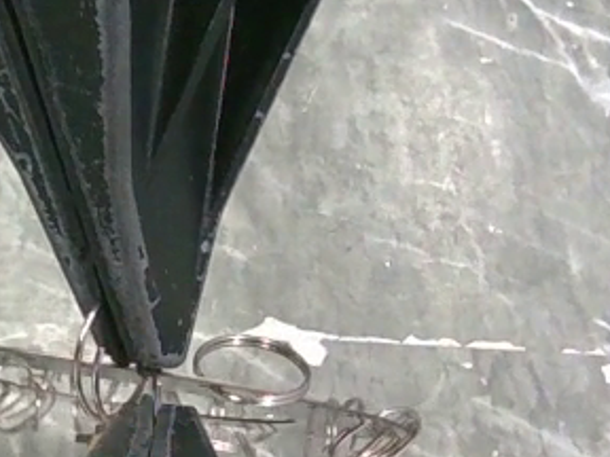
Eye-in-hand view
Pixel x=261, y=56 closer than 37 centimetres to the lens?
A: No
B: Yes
B

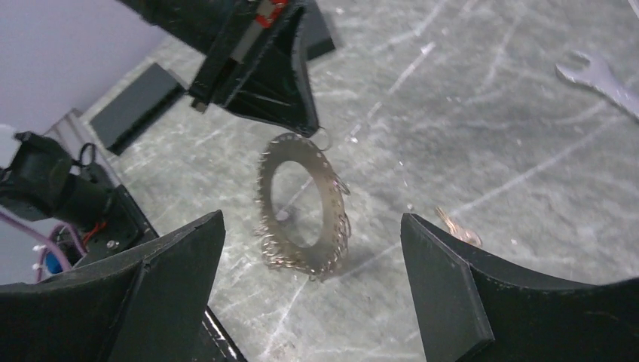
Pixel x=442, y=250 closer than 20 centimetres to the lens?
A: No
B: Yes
B

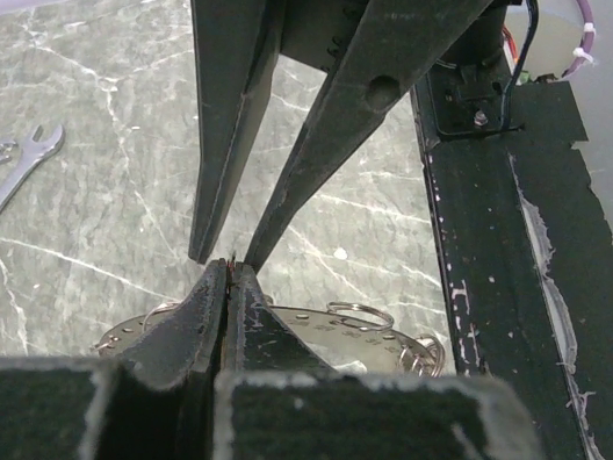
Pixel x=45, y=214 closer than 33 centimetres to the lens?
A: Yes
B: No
B

